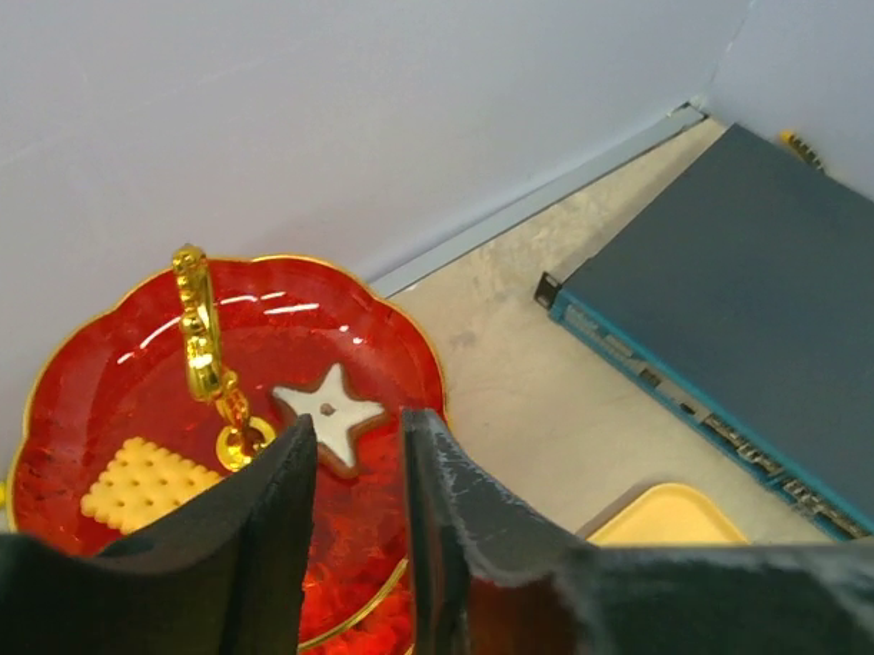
Tell me, which is farther from the gripper's fingertips: the square yellow biscuit at (148, 482) or the yellow tray at (670, 518)?

yellow tray

Does the hand show up to the right of the white star biscuit at (346, 415) in the frame? True or false?

True.

Is the white star biscuit at (346, 415) at a larger or smaller distance from the camera than the yellow tray at (670, 518)? Say farther or closer.

closer

can you tell me if the yellow tray at (670, 518) is down or up from the white star biscuit at (346, 415) in the picture?

down

